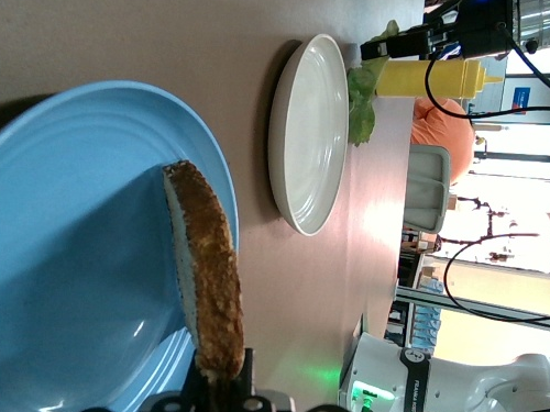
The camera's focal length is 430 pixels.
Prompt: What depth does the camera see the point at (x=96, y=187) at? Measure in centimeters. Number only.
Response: 19.3

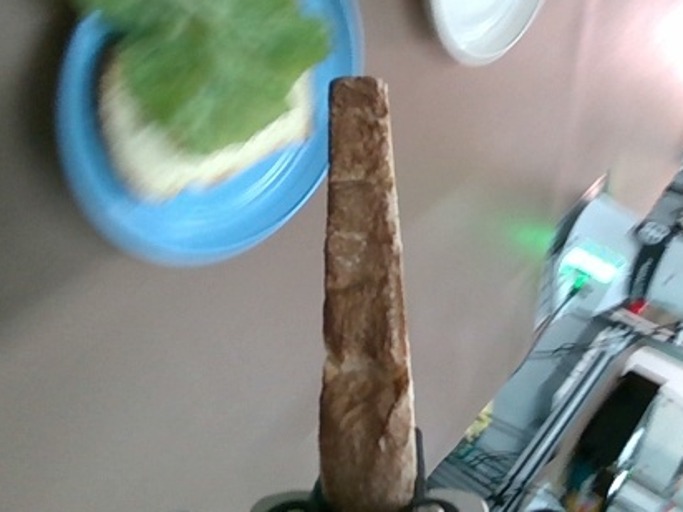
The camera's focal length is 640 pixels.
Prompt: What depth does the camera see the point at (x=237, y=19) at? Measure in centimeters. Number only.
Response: 34.2

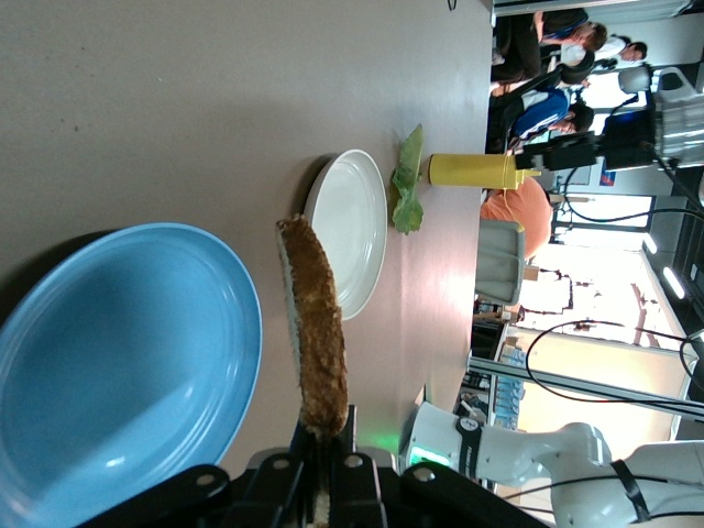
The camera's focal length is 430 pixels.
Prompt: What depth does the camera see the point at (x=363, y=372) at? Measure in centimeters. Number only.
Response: 66.1

